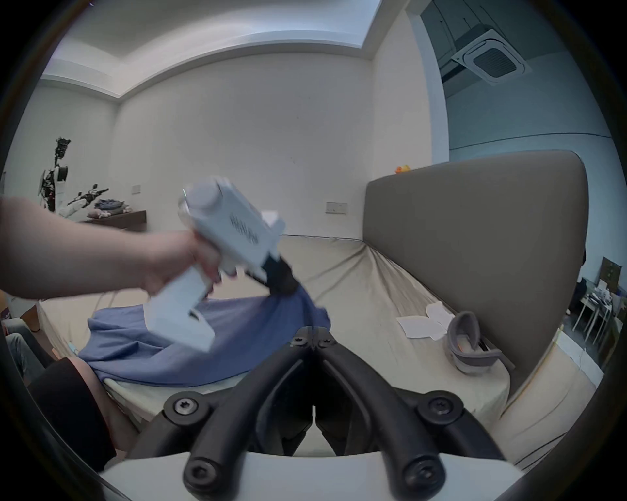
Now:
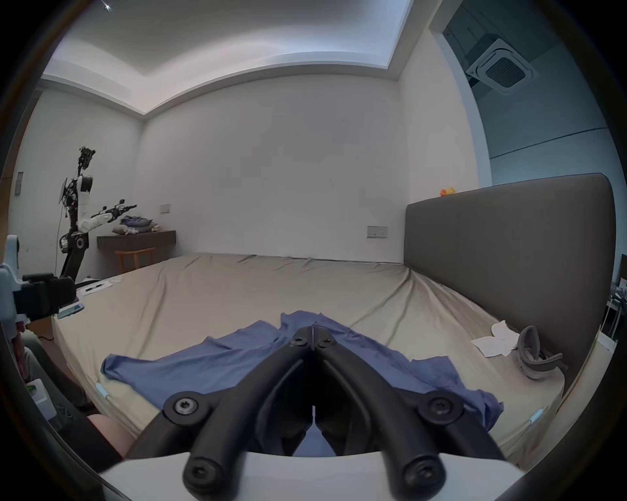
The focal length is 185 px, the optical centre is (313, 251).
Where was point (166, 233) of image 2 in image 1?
[136, 213]
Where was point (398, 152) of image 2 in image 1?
[363, 130]
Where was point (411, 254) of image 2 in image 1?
[369, 231]
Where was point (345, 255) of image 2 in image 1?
[304, 230]
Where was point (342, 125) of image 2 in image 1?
[307, 102]
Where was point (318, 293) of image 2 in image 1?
hidden
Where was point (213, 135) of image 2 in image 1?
[182, 115]
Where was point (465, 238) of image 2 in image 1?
[412, 215]
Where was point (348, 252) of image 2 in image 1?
[307, 228]
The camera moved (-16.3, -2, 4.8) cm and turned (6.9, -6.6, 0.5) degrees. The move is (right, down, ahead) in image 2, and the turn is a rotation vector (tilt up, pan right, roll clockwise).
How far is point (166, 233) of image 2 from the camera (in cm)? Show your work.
Same point in image 1: (136, 213)
Lens distortion: too large to triangulate
Depth by eye ~ 149.3 cm
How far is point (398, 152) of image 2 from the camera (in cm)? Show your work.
Same point in image 1: (363, 130)
Lens distortion: too large to triangulate
Depth by eye ~ 137.5 cm
